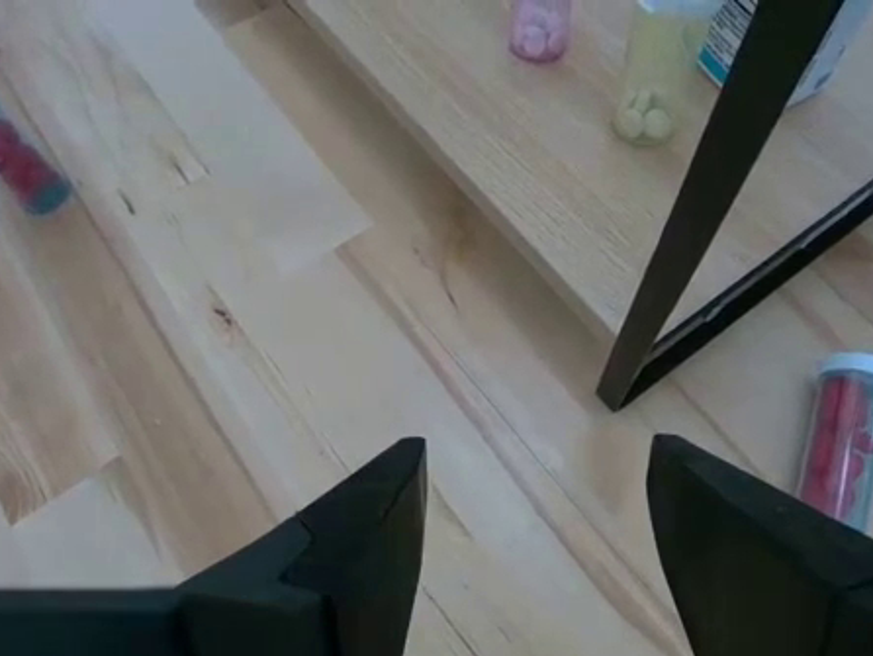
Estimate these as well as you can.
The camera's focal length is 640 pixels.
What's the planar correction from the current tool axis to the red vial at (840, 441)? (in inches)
right: 4.5 in, down: 1.9 in
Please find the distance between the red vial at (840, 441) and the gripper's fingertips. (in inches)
6.2 in
